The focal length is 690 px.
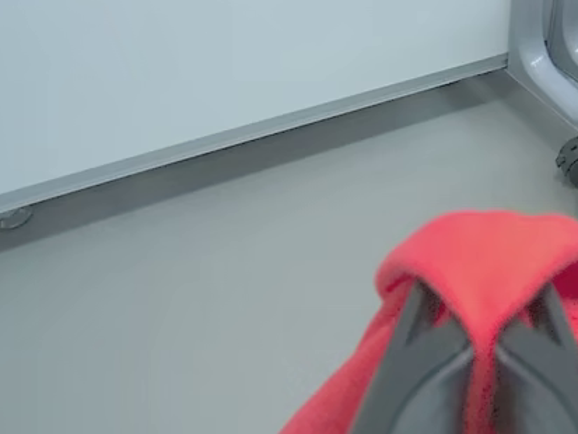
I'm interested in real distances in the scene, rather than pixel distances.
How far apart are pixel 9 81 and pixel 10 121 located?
0.038 metres

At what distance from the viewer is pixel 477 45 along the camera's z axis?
78.7 cm

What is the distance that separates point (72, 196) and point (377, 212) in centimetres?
33.8

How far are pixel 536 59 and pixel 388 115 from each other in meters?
0.200

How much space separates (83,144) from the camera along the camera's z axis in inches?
27.96

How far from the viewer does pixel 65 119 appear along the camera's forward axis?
68.9cm

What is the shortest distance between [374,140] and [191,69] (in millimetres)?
245

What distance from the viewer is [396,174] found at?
0.784m

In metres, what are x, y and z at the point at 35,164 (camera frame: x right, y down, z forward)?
(-0.228, -0.050, 0.706)

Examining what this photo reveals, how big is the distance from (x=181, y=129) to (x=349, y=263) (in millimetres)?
217

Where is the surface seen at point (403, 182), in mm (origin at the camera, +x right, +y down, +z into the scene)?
(130, -39, 772)

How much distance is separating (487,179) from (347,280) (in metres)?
0.211

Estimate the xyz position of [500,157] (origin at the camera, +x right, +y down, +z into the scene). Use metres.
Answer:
(0.248, -0.071, 0.782)

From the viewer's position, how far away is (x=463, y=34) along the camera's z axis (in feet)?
2.526

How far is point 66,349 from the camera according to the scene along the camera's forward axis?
67.2 cm

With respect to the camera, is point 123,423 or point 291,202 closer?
point 123,423

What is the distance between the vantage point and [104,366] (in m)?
0.651

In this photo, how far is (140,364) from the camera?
2.121ft

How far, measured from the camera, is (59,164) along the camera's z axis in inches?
28.13
